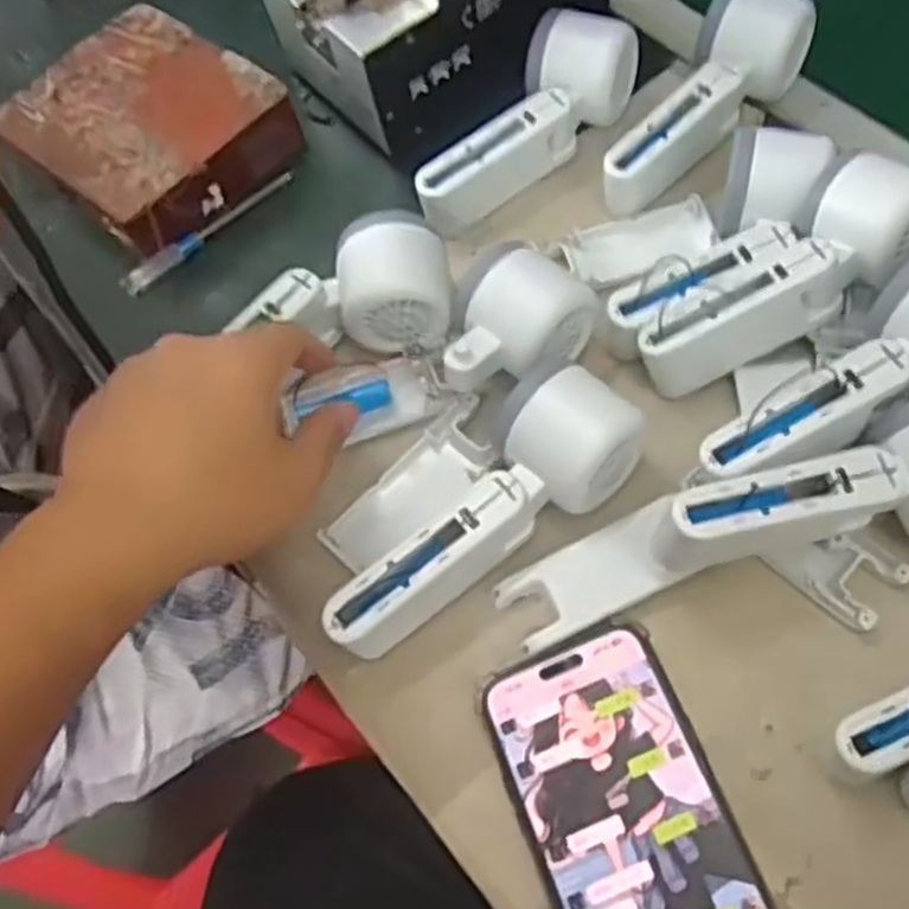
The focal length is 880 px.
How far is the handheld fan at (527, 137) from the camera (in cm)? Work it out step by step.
Opposite edges: (618, 19), (445, 235)
True span ≈ 16.0 cm
Span in the image = √((618 − 445)² + (235 − 19)²) = 277 px
Distance from the camera = focal length × true span / span in the image = 880 × 16.0 / 277 = 50.8 cm
